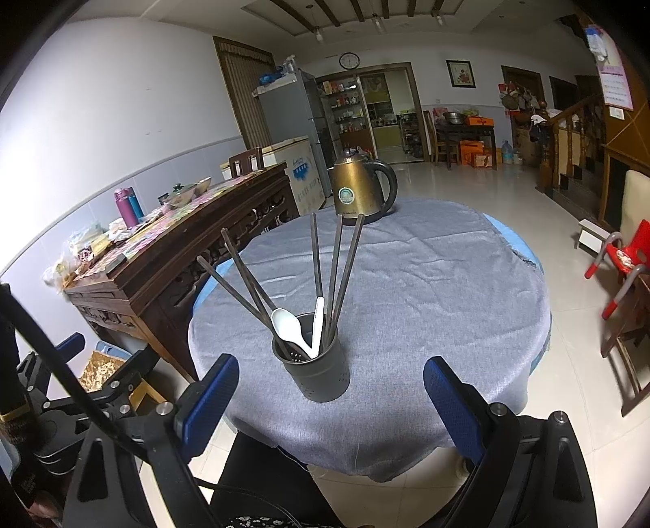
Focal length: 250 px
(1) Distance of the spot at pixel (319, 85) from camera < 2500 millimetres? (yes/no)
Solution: no
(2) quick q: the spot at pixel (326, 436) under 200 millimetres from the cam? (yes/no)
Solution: no
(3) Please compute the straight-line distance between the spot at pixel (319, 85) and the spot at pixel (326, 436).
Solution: 5133 millimetres
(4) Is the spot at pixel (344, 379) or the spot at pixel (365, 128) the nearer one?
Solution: the spot at pixel (344, 379)
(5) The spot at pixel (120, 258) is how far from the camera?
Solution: 480 millimetres
